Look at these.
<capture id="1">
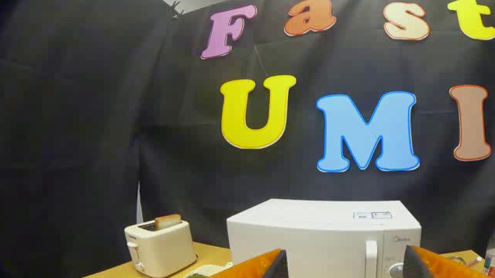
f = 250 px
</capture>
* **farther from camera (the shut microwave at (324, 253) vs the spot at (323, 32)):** the spot at (323, 32)
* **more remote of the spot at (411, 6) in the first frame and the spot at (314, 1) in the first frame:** the spot at (314, 1) in the first frame
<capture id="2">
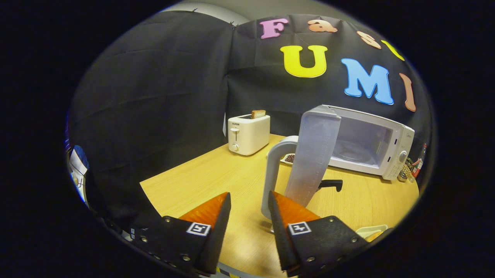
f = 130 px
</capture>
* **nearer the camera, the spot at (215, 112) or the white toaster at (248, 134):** the white toaster at (248, 134)
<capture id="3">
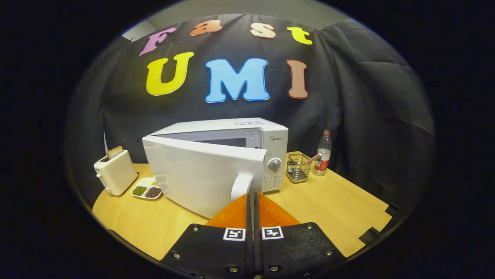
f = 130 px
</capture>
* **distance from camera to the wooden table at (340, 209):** 26.9 cm
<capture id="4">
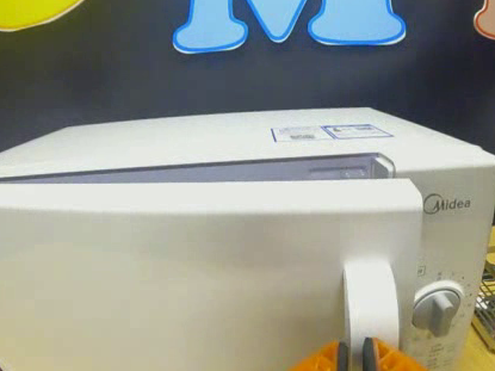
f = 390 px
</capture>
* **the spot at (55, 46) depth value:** 53.7 cm
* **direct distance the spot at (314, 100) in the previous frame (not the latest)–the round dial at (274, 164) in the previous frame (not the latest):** 60.9 cm
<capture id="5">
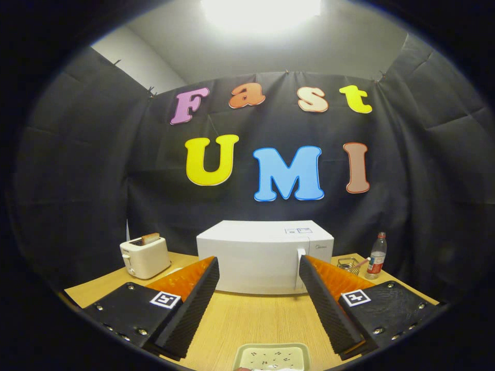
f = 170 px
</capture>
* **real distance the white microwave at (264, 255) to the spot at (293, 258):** 8.1 cm
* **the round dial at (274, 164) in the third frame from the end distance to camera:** 35.0 cm
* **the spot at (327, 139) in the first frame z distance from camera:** 82.3 cm
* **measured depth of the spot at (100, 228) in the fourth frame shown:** 15.9 cm
